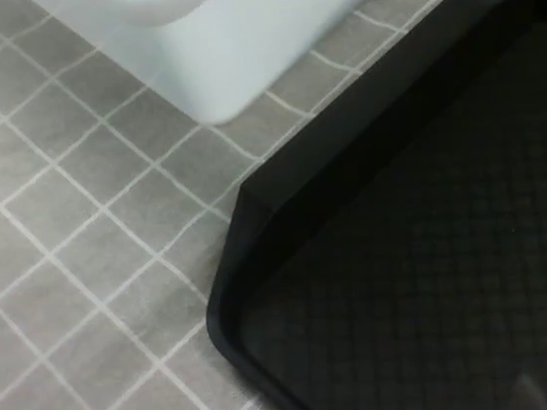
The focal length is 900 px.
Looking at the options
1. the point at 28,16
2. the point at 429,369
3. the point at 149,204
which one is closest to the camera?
the point at 429,369

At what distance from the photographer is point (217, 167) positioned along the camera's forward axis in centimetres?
49.9

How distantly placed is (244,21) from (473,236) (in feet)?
0.52

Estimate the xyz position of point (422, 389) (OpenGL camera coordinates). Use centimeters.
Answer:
(6.8, -8.5, -41.4)

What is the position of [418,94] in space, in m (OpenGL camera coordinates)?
(0.077, 0.058, -0.475)

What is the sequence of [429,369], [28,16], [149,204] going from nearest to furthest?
[429,369]
[149,204]
[28,16]

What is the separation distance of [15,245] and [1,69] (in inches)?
5.14

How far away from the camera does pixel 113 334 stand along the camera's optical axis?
0.46 meters

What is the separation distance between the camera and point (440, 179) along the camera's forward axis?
0.47m

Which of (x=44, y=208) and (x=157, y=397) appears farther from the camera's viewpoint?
(x=44, y=208)

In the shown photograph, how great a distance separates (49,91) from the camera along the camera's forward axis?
545mm

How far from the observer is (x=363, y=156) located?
1.525 ft

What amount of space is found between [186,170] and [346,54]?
0.12 meters

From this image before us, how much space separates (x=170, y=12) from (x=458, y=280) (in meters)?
0.19

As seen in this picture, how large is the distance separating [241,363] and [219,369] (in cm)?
1.5

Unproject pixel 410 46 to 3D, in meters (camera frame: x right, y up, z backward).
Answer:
(0.074, 0.085, -0.483)

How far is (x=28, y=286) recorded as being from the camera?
478 millimetres

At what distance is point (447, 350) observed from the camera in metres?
0.42

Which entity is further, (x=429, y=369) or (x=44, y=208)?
(x=44, y=208)

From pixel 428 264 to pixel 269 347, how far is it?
0.292ft

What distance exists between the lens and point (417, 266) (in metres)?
0.45

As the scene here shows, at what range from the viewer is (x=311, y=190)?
0.45 m
